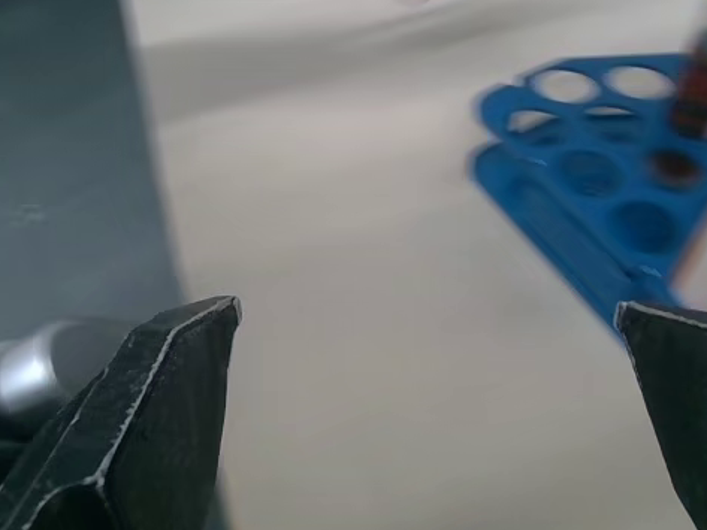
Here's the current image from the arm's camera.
i need the depth for point (643, 356)
Answer:
9.1 cm
What distance separates point (700, 342) from the camera?
Answer:
7.6 cm
Quick check: how far is point (184, 175) from point (404, 63)?
Answer:
15.0 cm
How far off is point (413, 50) from whoever took this picture?
Answer:
37.0 cm
